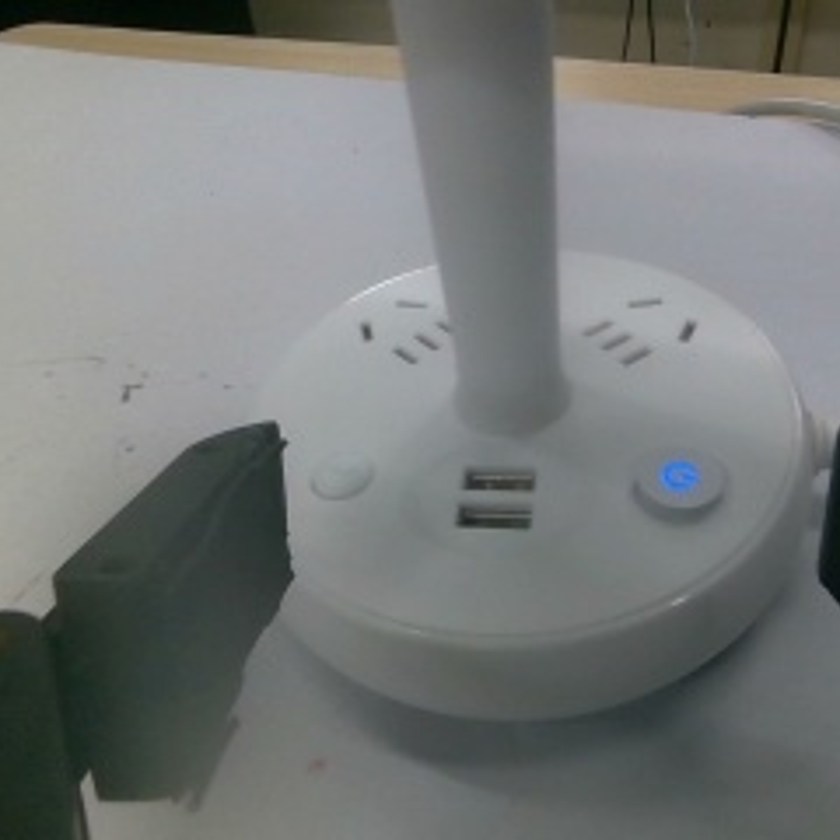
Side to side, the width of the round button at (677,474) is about 15 millimetres.
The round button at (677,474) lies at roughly 135 millimetres from the camera.
